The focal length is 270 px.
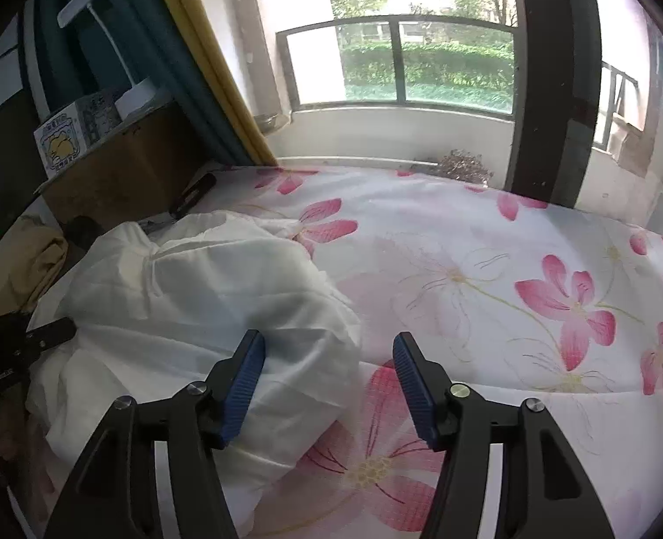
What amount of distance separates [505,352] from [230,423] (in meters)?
0.153

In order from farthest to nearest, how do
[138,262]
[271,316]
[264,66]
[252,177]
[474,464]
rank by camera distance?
[264,66] > [252,177] > [138,262] > [271,316] > [474,464]

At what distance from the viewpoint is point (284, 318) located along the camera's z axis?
11.6 cm

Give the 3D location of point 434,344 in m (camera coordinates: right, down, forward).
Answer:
(0.062, 0.045, 0.150)

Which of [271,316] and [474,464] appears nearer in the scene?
[474,464]

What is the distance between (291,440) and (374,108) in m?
1.696

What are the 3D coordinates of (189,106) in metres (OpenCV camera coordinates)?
(-0.186, -0.214, 0.270)

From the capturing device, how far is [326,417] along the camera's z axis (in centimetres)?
10.4

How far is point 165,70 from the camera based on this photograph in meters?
0.221

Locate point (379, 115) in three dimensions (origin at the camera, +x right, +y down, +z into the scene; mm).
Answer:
(289, -932, 1421)

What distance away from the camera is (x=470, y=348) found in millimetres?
143

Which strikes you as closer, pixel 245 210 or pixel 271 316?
pixel 271 316

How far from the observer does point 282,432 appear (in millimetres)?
89

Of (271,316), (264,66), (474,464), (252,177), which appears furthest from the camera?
(264,66)

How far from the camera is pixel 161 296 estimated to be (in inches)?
4.92

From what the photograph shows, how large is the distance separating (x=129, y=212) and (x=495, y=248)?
439mm

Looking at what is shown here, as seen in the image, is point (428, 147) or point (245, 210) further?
point (428, 147)

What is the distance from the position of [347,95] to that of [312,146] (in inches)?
17.19

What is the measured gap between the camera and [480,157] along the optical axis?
4.335 ft

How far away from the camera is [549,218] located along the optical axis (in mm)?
212

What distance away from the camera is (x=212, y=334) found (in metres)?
0.119

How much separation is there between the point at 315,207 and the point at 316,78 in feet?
5.569

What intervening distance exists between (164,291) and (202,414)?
0.281ft
